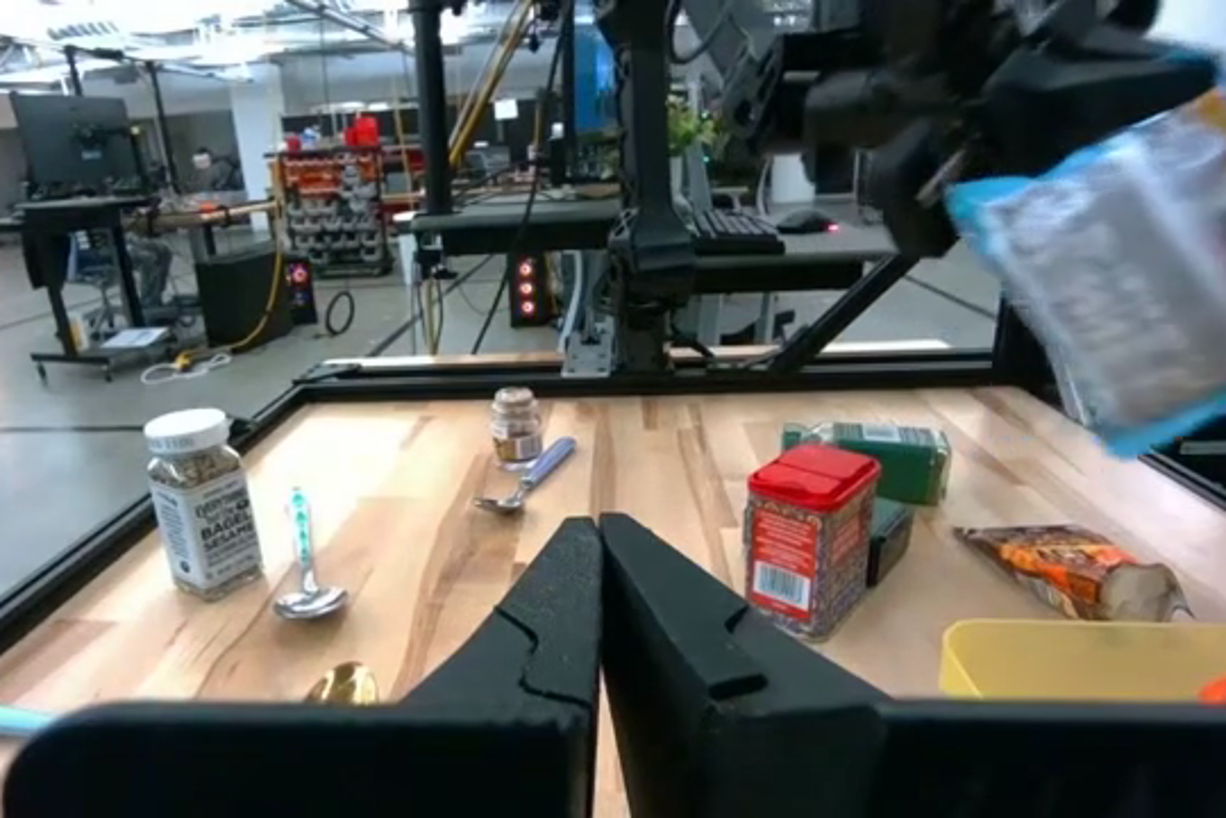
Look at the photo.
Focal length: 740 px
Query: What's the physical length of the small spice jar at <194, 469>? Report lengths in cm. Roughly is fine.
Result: 12 cm
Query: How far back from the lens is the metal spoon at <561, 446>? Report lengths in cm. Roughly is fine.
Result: 62 cm
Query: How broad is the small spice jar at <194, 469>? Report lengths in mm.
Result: 51 mm
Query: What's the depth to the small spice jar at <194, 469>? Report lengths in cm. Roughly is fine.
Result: 42 cm
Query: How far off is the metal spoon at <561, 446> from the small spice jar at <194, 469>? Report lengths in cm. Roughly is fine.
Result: 30 cm
